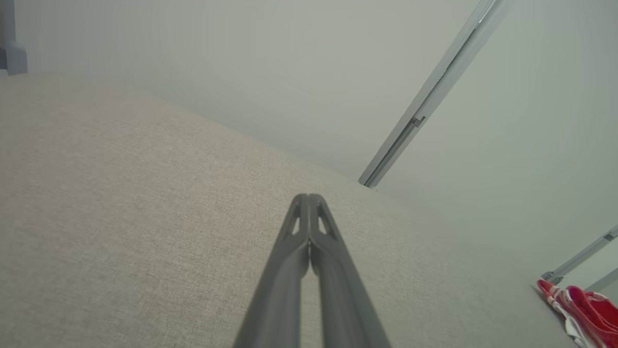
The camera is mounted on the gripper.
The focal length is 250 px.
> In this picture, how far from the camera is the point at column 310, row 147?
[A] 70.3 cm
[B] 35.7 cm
A
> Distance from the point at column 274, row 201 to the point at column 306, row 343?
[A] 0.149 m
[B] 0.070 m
A
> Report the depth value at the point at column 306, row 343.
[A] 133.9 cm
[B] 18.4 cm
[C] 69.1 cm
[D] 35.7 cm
B
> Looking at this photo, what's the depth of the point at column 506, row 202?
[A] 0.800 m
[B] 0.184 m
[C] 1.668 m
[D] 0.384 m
A
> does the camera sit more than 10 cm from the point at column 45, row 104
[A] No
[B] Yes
B
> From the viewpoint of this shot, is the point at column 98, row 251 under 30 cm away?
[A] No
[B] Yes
B
